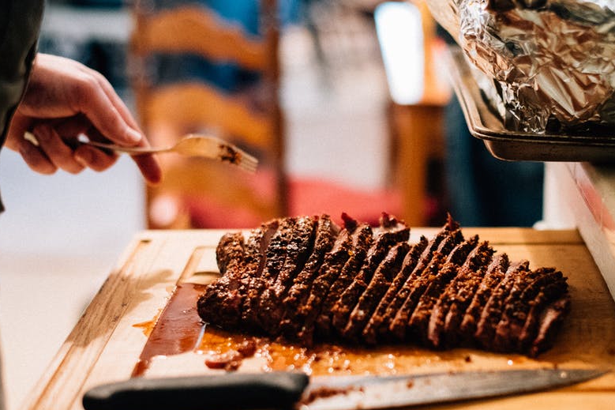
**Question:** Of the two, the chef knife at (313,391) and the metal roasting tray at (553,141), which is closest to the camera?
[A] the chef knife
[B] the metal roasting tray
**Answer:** [A] the chef knife

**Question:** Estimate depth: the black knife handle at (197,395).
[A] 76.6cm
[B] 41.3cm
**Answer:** [A] 76.6cm

